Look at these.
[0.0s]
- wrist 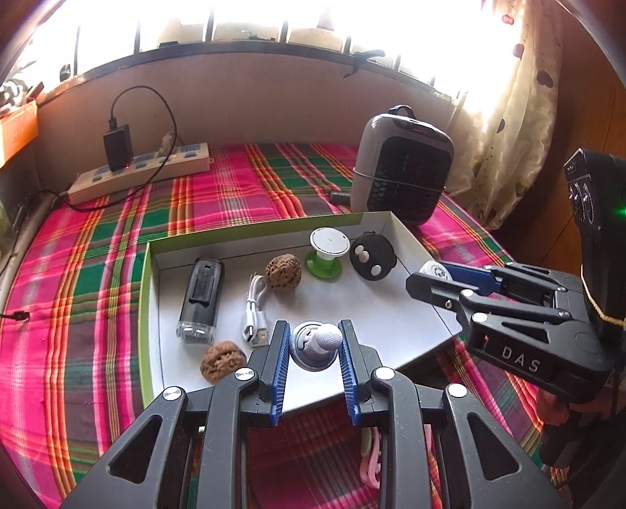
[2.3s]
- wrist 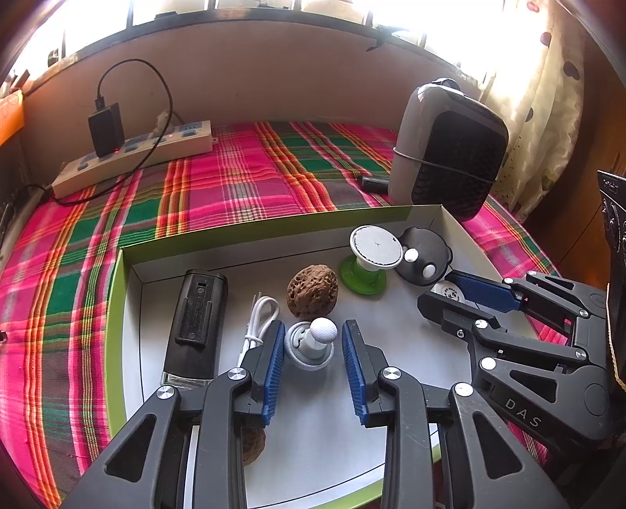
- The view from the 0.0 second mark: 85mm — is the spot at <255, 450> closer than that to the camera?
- Nope.
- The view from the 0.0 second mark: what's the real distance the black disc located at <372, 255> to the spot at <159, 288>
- It comes to 187mm.
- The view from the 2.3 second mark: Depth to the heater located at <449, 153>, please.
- It's about 164mm away.
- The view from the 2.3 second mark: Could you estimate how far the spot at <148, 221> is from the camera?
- I'd estimate 169mm.
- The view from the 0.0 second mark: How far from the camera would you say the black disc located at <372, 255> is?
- The black disc located at <372, 255> sits about 210mm away.
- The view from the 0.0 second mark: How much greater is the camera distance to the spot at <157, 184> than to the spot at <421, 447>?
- 240mm.
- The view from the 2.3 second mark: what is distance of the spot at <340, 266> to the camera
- The camera is 164mm from the spot at <340, 266>.
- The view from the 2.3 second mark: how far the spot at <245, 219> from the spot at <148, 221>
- That's roughly 89mm.
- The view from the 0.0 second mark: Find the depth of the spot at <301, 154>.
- The camera is 423mm from the spot at <301, 154>.
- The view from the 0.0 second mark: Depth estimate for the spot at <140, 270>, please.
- Roughly 181mm from the viewpoint.
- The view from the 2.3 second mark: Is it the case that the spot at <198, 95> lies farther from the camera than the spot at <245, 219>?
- Yep.
